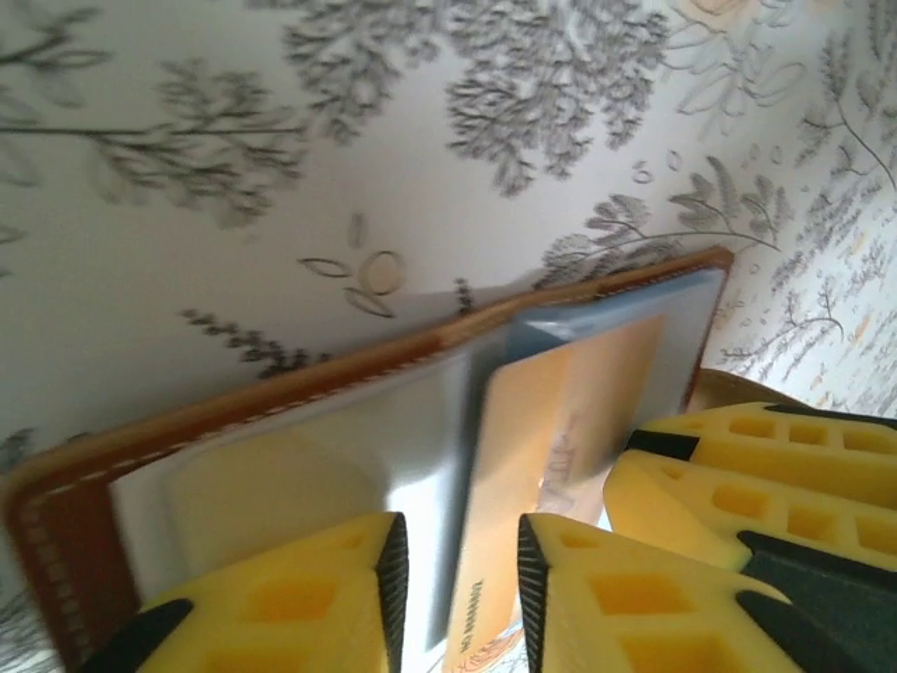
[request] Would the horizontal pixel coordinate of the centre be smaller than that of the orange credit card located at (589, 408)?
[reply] Yes.
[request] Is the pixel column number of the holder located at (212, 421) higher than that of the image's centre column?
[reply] No.
